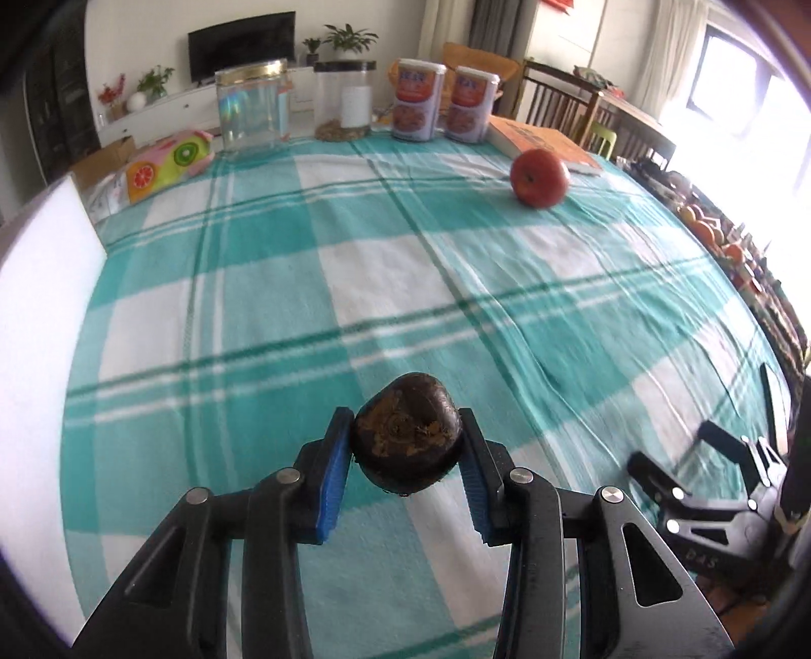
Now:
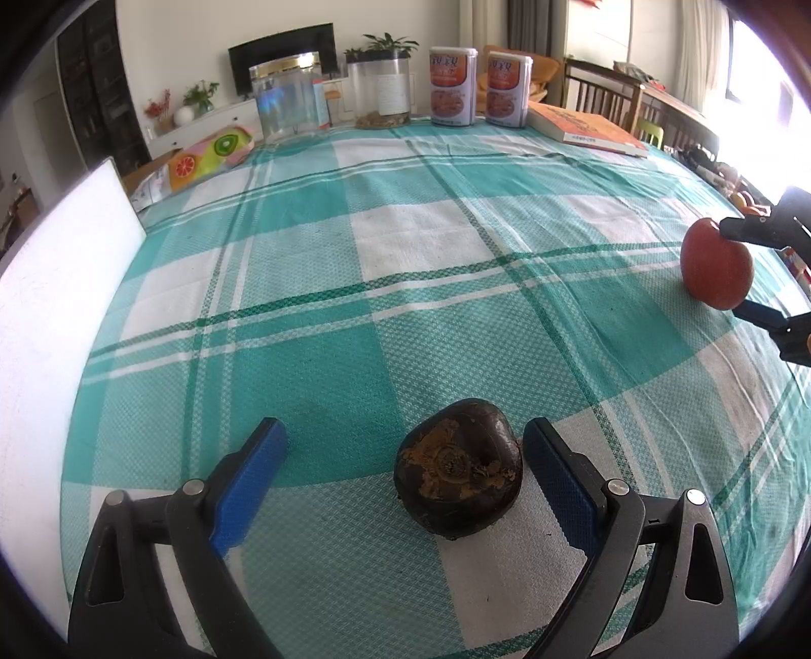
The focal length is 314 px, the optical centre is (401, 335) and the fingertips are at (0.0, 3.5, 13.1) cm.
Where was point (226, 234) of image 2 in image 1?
[195, 263]
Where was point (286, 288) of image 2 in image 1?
[265, 331]
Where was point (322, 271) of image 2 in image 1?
[298, 314]
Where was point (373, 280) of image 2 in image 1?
[347, 326]
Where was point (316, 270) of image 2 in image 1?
[292, 312]
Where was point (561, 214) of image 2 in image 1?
[516, 249]
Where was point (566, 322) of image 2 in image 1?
[517, 364]
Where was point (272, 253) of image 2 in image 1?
[246, 291]
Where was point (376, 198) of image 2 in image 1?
[343, 232]
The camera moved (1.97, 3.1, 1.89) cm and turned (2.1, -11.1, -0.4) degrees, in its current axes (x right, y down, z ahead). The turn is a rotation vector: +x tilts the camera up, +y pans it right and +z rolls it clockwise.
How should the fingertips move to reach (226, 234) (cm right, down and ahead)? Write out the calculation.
Match in image 1: (195, 263)
Lens distortion: too large to triangulate
Depth ~ 21.3 cm
Right of the camera ~ -13.9 cm
Down from the camera ~ -8.1 cm
Offset = (right, down, depth) - fingertips = (-13.9, -8.1, 21.3) - (0.0, 3.5, 13.1) = (-13.9, -11.6, 8.2) cm
Between the fingers? no
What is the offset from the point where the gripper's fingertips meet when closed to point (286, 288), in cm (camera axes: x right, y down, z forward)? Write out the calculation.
Match in image 1: (265, 331)
Lens distortion: small
Corrected for the turn = (265, 331) rotated by (-2.1, 11.1, 0.4) degrees = (332, 342)
Disparity in y = 342 - 288 = 54 px
Pixels from centre = 342 - 335 = 7 px
Depth = (focal length * move down - pixels from centre * move ahead) / disparity = (314 * 3.1 - 7 * 1.89) / 54 = (973.4 - 13.23) / 54 = 960.17 / 54 = 17.8 cm
Right of the camera ~ -6.9 cm
Down from the camera ~ -2.9 cm
Offset = (right, down, depth) - fingertips = (-6.9, -2.9, 17.8) - (0.0, 3.5, 13.1) = (-6.9, -6.4, 4.7) cm
Between the fingers? no
